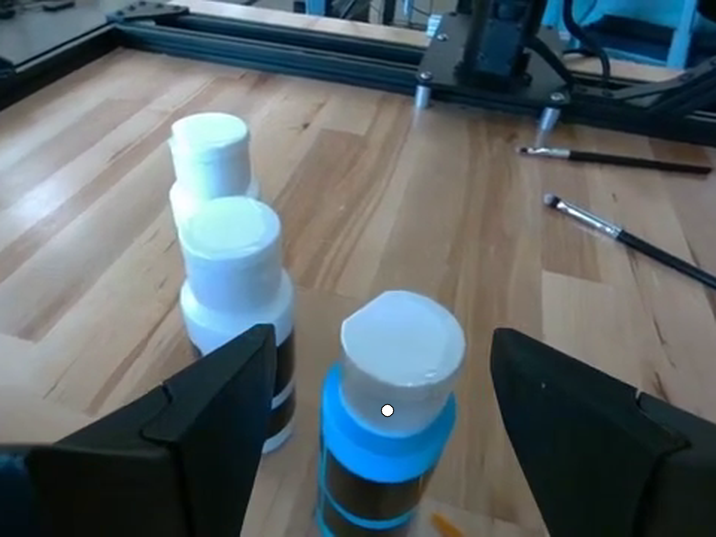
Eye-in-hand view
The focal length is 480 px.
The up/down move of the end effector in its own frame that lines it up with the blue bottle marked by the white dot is 7mm down.
